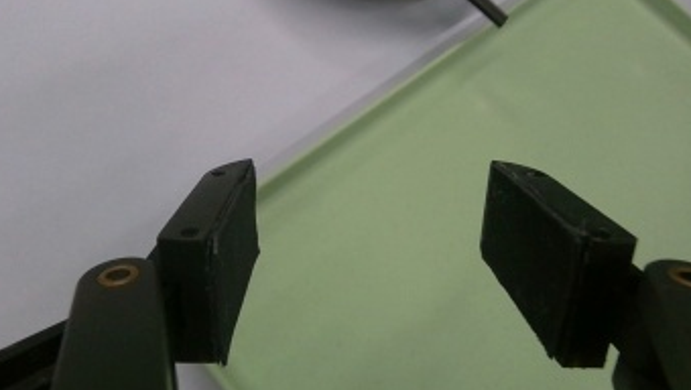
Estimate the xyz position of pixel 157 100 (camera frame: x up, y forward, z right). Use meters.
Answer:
(0.044, 0.200, -0.088)

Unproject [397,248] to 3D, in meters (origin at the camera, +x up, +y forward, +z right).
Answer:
(-0.024, 0.196, 0.023)

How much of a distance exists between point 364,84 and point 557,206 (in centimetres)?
16.5

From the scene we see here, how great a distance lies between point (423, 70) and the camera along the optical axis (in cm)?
22.7

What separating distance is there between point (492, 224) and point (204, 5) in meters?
0.20

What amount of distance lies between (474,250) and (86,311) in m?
0.17

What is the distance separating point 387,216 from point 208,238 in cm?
13.5

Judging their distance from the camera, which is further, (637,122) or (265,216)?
(637,122)

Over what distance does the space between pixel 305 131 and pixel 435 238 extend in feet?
0.26

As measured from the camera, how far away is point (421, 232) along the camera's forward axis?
203 mm

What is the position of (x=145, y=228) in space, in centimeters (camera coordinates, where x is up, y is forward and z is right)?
(-1.4, 17.6, -8.2)

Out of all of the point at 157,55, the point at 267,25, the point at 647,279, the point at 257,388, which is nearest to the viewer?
the point at 647,279

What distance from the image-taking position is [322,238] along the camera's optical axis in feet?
0.62

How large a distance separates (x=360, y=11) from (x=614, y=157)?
168mm

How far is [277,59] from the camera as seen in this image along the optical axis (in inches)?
8.88

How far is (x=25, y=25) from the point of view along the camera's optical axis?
0.649 ft

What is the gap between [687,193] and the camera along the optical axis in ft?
0.86

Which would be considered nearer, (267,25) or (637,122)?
(267,25)

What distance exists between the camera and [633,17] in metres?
0.32

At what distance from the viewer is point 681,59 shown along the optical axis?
0.31 m

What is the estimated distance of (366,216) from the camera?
0.20 meters

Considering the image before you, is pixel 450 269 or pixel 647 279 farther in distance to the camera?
pixel 450 269

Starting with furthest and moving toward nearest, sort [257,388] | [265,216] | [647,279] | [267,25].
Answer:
[267,25] > [265,216] > [257,388] > [647,279]
